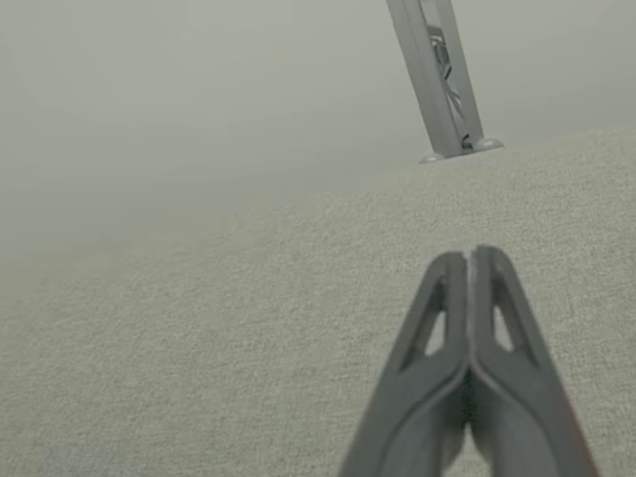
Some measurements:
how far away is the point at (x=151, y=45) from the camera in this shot 82.5 cm
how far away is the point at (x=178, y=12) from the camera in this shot 79.5 cm
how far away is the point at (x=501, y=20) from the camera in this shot 70.9 cm
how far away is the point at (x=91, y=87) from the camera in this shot 87.4 cm
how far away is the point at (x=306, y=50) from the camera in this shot 78.0 cm
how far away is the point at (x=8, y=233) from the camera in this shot 103.5 cm
